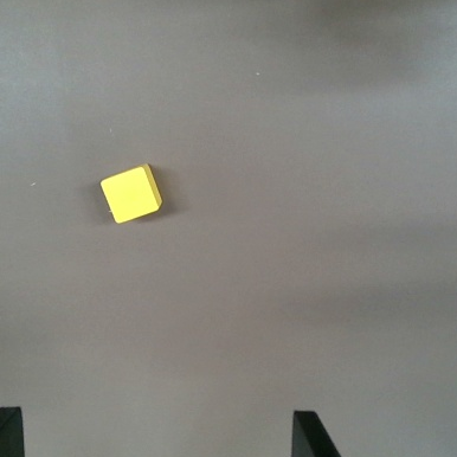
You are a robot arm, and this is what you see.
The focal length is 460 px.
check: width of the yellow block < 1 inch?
no

